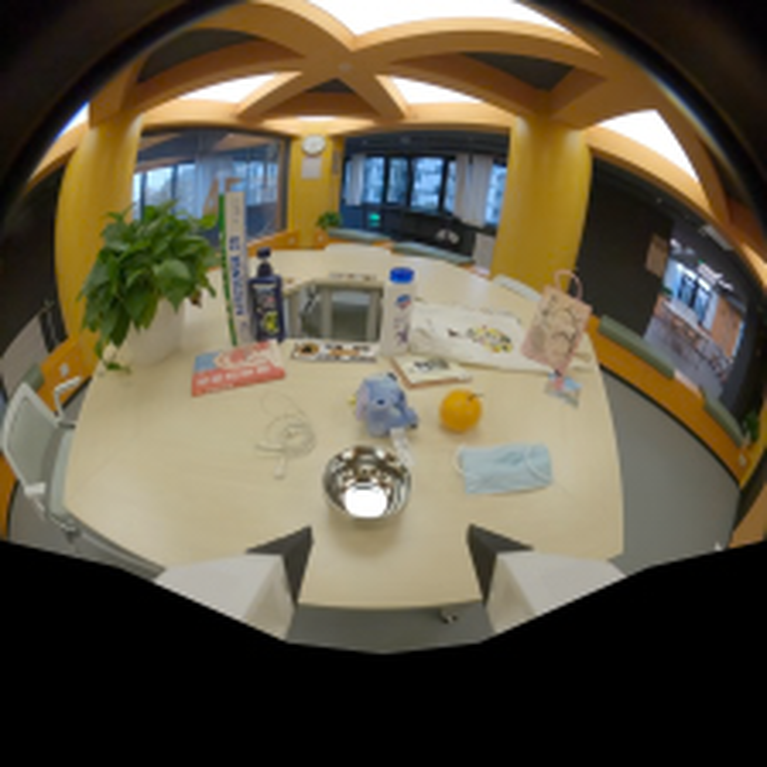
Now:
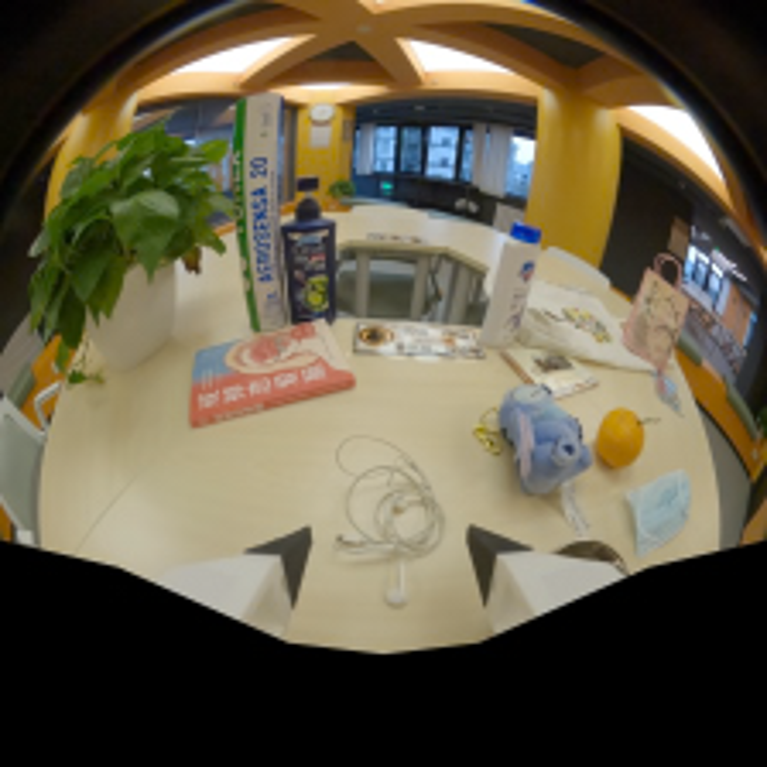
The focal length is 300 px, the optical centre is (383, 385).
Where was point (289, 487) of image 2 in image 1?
[239, 423]
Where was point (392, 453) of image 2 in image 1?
[296, 410]
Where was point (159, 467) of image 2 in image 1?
[170, 415]
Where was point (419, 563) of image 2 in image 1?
[295, 460]
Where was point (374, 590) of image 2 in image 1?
[269, 470]
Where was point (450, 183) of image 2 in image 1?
[432, 214]
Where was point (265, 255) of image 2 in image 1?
[239, 298]
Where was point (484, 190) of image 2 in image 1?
[465, 220]
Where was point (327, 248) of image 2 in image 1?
[276, 294]
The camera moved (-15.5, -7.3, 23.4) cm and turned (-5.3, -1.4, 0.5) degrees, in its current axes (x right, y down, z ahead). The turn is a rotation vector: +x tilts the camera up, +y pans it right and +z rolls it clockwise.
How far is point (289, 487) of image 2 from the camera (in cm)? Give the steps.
Match in image 1: (239, 423)
Lens distortion: too large to triangulate
Depth by eye ≈ 26.4 cm
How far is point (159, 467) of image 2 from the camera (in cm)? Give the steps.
Match in image 1: (170, 415)
Lens distortion: too large to triangulate
Depth by eye ≈ 25.4 cm
